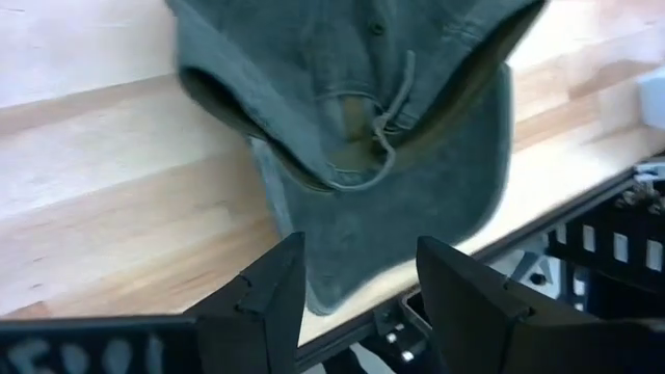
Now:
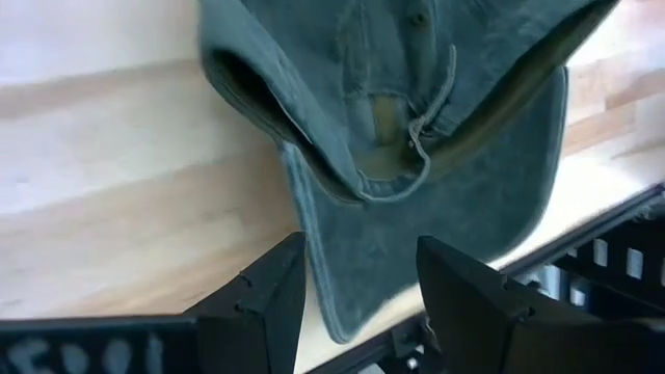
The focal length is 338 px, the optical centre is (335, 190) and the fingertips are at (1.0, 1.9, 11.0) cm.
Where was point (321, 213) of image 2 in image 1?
[291, 199]
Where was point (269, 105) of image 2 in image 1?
[236, 109]
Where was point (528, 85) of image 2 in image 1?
[478, 82]
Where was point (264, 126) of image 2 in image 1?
[235, 126]
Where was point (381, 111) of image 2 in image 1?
[351, 111]
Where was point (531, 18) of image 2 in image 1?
[474, 23]
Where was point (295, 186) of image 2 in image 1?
[263, 175]
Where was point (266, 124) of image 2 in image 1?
[236, 125]
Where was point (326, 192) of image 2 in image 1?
[296, 181]
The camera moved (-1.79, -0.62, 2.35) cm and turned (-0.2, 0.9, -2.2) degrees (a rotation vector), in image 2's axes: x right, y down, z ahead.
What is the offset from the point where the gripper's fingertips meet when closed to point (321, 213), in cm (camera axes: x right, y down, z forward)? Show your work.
Same point in image 1: (291, 199)
Lens distortion: small
With the camera's turn undone = (291, 199) rotated by (0.2, -0.9, 2.2) degrees = (285, 196)
Disparity in x = 285 - 321 = -36 px
Pixels from centre = 285 - 335 = -50 px
Depth = (focal length * move right - pixels from centre * move ahead) / disparity = (338 * (-1.79) - (-50) * 2.35) / (-36) = (-605.02 - (-117.5)) / (-36) = -487.52 / (-36) = 13.5 cm
Right of the camera = (x - centre x) * depth / focal length = (321 - 335) * 13.5 / 338 = -0.6 cm
Down from the camera = (y - centre y) * depth / focal length = (213 - 190) * 13.5 / 338 = 0.9 cm
From the fingertips = (right, down, depth) - fingertips = (-0.6, 0.9, 13.5) - (1.0, 1.9, 11.0) = (-1.6, -1.0, 2.5) cm
If I closed now, would that point be between the fingertips? no
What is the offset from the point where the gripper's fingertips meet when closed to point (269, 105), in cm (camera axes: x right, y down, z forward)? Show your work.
Same point in image 1: (236, 109)
Lens distortion: small
With the camera's turn undone = (236, 109) rotated by (0.2, -0.9, 2.2) degrees = (233, 104)
Disparity in x = 233 - 269 = -36 px
Pixels from centre = 233 - 335 = -102 px
Depth = (focal length * move right - pixels from centre * move ahead) / disparity = (338 * (-1.79) - (-102) * 2.35) / (-36) = (-605.02 - (-239.7)) / (-36) = -365.32 / (-36) = 10.1 cm
Right of the camera = (x - centre x) * depth / focal length = (269 - 335) * 10.1 / 338 = -2.0 cm
Down from the camera = (y - centre y) * depth / focal length = (105 - 190) * 10.1 / 338 = -2.5 cm
From the fingertips = (right, down, depth) - fingertips = (-2.0, -2.5, 10.1) - (1.0, 1.9, 11.0) = (-3.0, -4.4, -0.9) cm
If I closed now, would that point be between the fingertips? no
